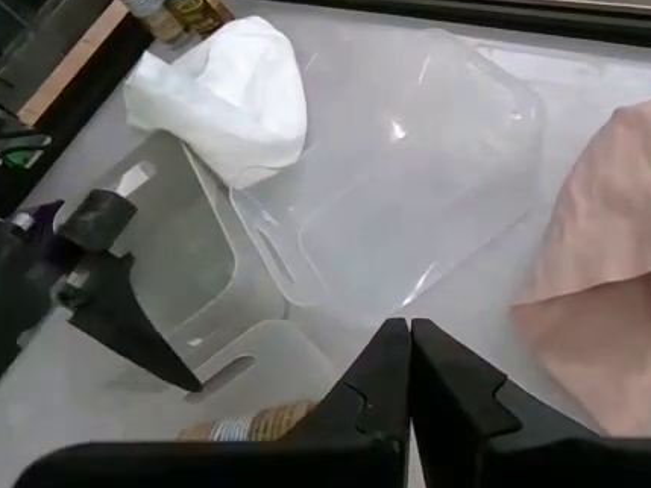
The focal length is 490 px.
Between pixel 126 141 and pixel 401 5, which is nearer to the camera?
pixel 401 5

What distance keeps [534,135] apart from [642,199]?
128 millimetres

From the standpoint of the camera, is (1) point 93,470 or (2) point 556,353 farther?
(2) point 556,353

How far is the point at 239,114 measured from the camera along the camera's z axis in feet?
1.485

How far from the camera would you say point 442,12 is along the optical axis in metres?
0.470

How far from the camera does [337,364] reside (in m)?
0.355

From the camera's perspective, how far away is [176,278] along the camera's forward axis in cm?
47.2

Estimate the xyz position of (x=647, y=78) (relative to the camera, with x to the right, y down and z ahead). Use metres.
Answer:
(0.238, -0.123, 0.347)

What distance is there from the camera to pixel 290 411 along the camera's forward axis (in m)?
0.301

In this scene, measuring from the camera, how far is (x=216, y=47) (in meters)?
0.536

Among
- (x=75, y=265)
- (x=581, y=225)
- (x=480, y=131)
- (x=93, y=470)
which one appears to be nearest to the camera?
(x=93, y=470)

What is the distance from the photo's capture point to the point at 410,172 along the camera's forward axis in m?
0.405

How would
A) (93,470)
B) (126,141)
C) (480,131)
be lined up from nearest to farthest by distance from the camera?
(93,470), (480,131), (126,141)

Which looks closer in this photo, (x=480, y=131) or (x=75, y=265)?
(x=75, y=265)

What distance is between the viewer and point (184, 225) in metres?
0.501

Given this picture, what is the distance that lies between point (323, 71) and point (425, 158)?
176 millimetres

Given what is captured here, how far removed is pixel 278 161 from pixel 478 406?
41.5 centimetres

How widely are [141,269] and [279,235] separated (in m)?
0.157

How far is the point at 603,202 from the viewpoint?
0.270 meters

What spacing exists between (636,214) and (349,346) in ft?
0.670

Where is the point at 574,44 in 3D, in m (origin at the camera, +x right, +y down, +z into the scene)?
(0.205, -0.164, 0.391)

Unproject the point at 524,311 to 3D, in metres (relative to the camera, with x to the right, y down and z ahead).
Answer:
(0.120, 0.041, 0.288)

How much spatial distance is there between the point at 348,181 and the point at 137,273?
0.231 metres
